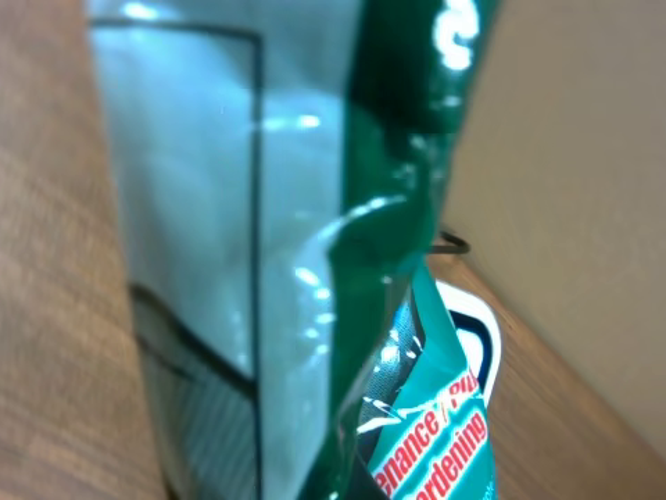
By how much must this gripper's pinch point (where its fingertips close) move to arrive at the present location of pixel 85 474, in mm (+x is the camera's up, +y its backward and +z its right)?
(-49, -64, -83)

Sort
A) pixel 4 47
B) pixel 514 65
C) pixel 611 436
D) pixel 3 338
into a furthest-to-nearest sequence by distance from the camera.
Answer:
1. pixel 611 436
2. pixel 514 65
3. pixel 4 47
4. pixel 3 338

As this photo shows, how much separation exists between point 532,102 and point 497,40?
0.04 metres

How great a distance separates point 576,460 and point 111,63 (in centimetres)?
41.7

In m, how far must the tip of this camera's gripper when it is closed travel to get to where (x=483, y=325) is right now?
0.10

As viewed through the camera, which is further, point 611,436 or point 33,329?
point 611,436

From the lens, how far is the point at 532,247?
0.30 meters

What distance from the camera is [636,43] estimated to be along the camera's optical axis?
0.19 metres

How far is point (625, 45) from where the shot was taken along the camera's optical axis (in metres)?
0.19

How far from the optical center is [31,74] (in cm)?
17.6

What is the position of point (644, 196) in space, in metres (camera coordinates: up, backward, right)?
(0.027, -0.239, 0.156)

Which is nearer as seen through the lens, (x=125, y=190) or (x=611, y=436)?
(x=125, y=190)

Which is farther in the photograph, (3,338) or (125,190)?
(125,190)

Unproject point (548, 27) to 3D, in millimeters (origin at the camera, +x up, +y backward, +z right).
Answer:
(92, -193, 89)

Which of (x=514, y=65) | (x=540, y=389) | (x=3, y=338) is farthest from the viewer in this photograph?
(x=540, y=389)

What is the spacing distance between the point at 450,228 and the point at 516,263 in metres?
0.05

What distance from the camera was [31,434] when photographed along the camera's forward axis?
15.0 cm

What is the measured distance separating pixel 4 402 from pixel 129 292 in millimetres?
58

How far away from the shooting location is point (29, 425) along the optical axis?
151mm

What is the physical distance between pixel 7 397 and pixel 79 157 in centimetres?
9.8

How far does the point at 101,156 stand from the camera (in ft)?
0.62

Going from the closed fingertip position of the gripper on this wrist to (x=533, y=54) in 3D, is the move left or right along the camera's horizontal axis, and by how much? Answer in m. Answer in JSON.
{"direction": "right", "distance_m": 0.097}

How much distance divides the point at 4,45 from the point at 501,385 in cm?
34.7

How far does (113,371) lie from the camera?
0.564 ft

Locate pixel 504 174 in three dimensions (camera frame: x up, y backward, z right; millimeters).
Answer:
(42, -261, 95)

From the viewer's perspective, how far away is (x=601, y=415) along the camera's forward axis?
15.87 inches

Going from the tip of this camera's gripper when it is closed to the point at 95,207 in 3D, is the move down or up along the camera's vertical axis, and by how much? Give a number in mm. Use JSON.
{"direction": "up", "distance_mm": 53}
